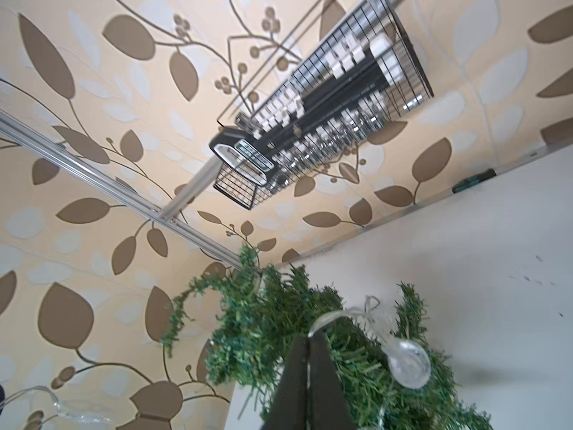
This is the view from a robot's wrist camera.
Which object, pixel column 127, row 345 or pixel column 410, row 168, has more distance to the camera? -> Pixel column 127, row 345
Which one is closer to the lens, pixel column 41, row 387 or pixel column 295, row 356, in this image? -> Pixel column 295, row 356
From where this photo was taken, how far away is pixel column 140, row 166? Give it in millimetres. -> 703 mm
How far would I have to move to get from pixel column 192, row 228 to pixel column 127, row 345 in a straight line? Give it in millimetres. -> 352 mm
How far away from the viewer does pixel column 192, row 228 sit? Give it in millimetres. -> 864 mm
